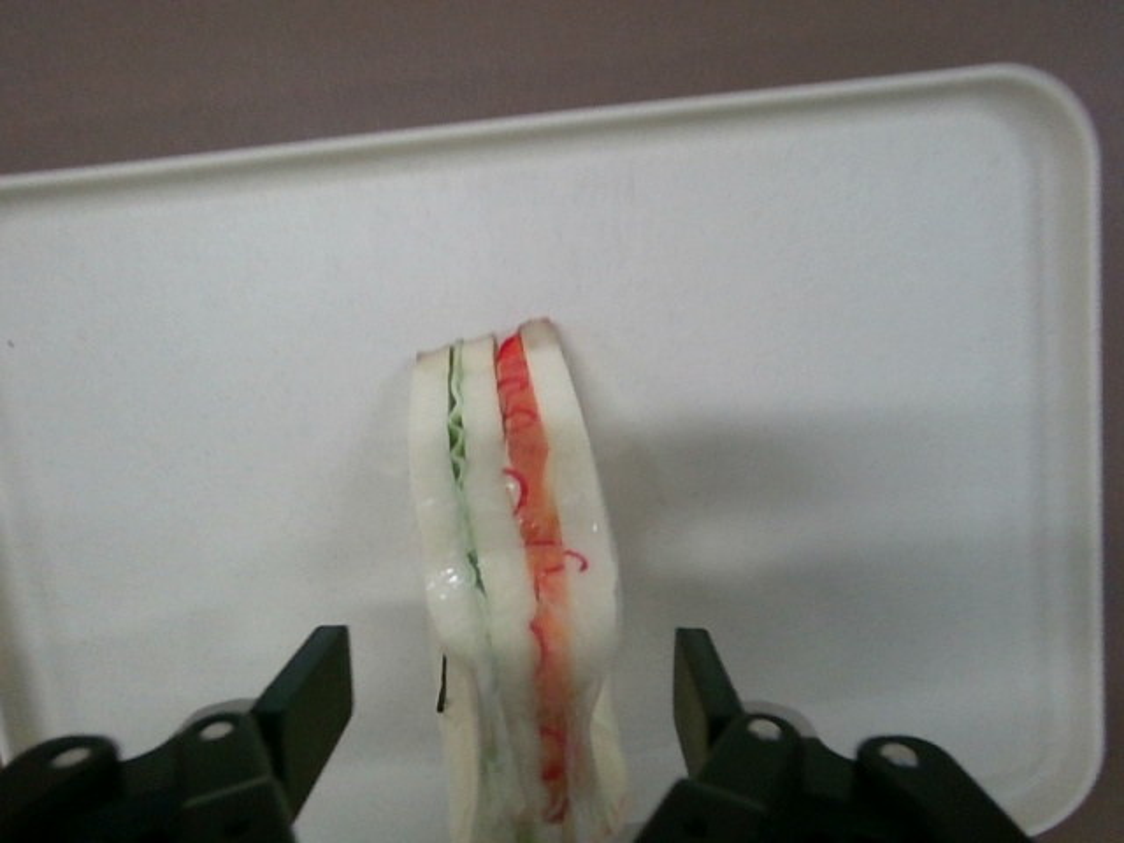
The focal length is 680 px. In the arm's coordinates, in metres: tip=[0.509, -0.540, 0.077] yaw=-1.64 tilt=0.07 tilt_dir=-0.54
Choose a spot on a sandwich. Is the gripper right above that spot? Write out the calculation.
Sandwich: pixel (518, 562)
Going straight down, the gripper lands at: (516, 648)
Offset right in the image ≈ 0.001 m
Offset up in the image ≈ 0.019 m
Image right, in the arm's axes = (cos(yaw), sin(yaw)) = (cos(-1.64), sin(-1.64)) = (-0.069, -0.998)
Image up, in the arm's axes = (-sin(yaw), cos(yaw)) = (0.998, -0.069)
Move = offset right × image right + offset up × image up = 0.001 × (-0.069, -0.998) + 0.019 × (0.998, -0.069) = (0.019, -0.002) m
Goal = tip + move = (0.509, -0.540) + (0.019, -0.002) = (0.528, -0.542) m
Length of the move = √(0.019² + (-0.002)²) = 0.019 m
Lined up (within 0.02 m)? 0.019 < 0.02, so yes
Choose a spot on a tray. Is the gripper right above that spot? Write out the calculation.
Tray: pixel (843, 317)
Going straight down, the gripper lands at: (516, 648)
Offset right in the image ≈ 0.109 m
Offset up in the image ≈ 0.082 m
Image right, in the arm's axes = (cos(yaw), sin(yaw)) = (cos(-1.64), sin(-1.64)) = (-0.069, -0.998)
Image up, in the arm's axes = (-sin(yaw), cos(yaw)) = (0.998, -0.069)
Move = offset right × image right + offset up × image up = 0.109 × (-0.069, -0.998) + 0.082 × (0.998, -0.069) = (0.074, -0.114) m
Goal = tip + move = (0.509, -0.540) + (0.074, -0.114) = (0.583, -0.654) m
Length of the move = √(0.074² + (-0.114)²) = 0.136 m
Lined up (within 0.02 m)? 0.136 ≥ 0.02, so no
